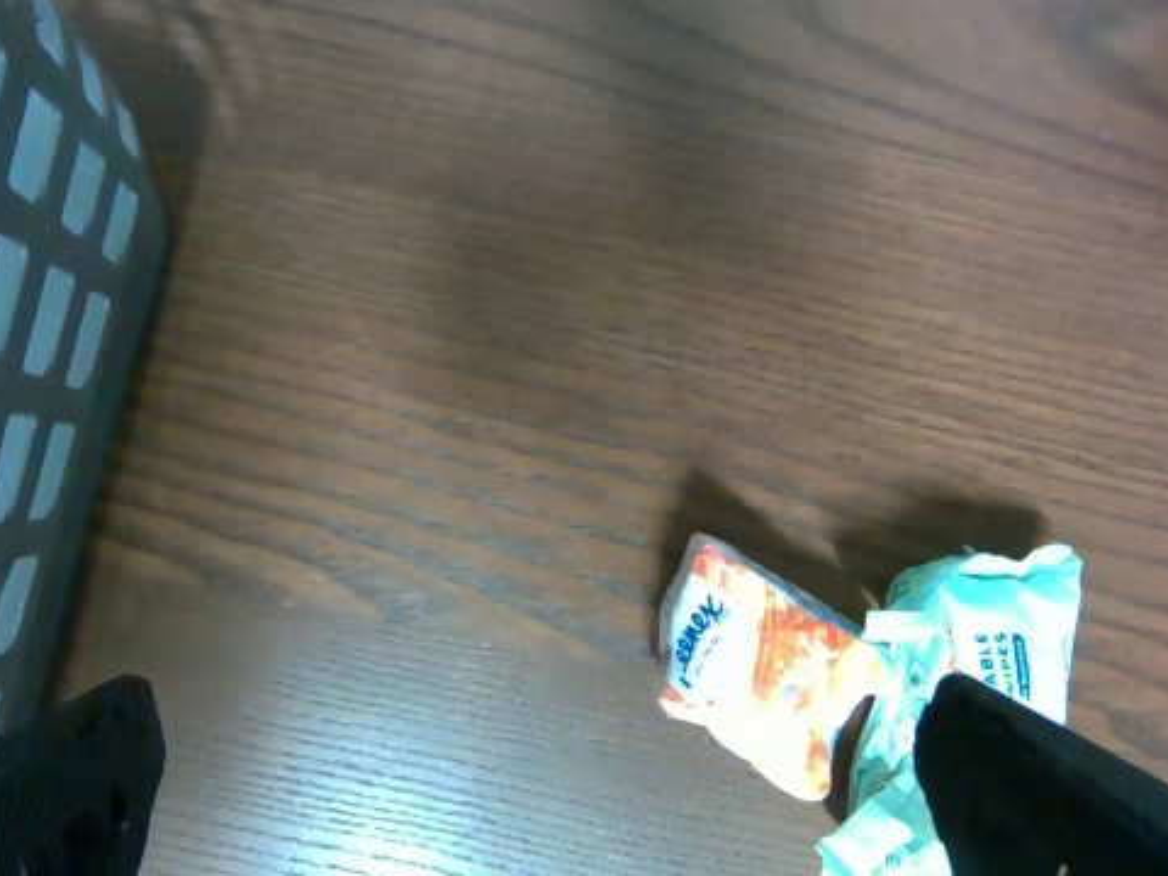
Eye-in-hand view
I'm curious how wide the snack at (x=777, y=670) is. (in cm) 5.7 cm
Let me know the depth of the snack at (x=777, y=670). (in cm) 21.6 cm
